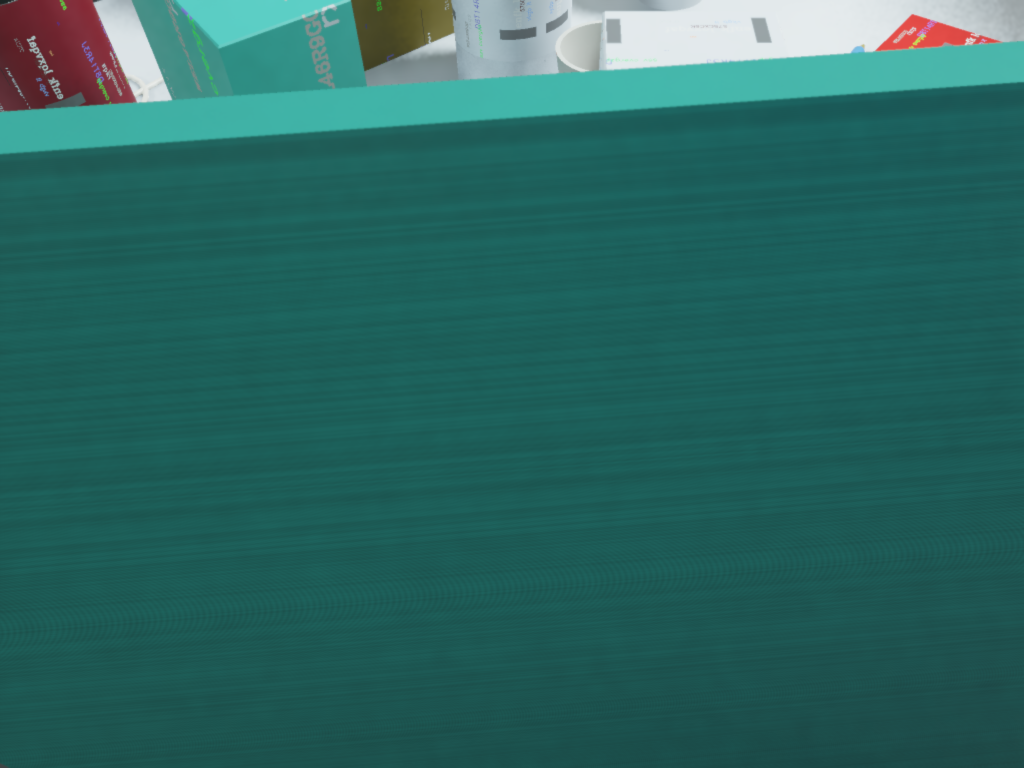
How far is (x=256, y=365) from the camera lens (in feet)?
0.962

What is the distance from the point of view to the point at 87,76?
18.96 inches

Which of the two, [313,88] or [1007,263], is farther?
[313,88]

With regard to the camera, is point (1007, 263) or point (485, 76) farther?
point (485, 76)

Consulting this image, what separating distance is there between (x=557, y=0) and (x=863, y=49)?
0.255m

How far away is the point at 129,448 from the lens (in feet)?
1.075

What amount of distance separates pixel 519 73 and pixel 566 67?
0.088 m

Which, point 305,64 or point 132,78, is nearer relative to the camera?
point 305,64

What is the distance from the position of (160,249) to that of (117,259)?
1.4 centimetres

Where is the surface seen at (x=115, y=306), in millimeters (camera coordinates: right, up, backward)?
(-128, 25, -265)

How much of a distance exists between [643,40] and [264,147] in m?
0.143

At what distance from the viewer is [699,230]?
0.258m

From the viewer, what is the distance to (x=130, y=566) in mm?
406

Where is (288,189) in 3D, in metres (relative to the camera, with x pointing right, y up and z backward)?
(-0.064, 0.056, -0.234)

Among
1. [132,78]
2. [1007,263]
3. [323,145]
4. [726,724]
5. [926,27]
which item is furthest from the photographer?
[726,724]

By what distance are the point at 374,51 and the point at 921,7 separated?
1.518ft

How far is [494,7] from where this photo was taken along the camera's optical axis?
1.843 ft

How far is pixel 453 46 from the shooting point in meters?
0.682

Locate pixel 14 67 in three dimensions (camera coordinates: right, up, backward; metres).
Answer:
(-0.276, 0.175, -0.454)

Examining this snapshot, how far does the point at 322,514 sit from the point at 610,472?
0.134 m

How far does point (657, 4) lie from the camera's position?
0.705m

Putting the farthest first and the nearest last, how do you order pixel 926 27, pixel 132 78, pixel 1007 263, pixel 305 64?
1. pixel 132 78
2. pixel 926 27
3. pixel 305 64
4. pixel 1007 263

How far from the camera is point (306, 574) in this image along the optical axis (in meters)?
0.427
